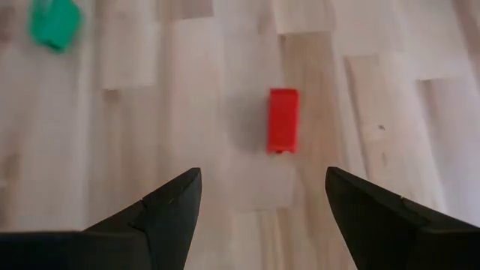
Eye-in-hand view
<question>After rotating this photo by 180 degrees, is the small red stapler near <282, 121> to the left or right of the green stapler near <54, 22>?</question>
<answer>Left</answer>
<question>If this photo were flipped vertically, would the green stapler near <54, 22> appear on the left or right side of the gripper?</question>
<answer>Left</answer>
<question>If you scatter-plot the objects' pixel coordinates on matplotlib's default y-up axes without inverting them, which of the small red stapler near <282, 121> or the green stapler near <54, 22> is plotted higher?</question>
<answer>The small red stapler</answer>
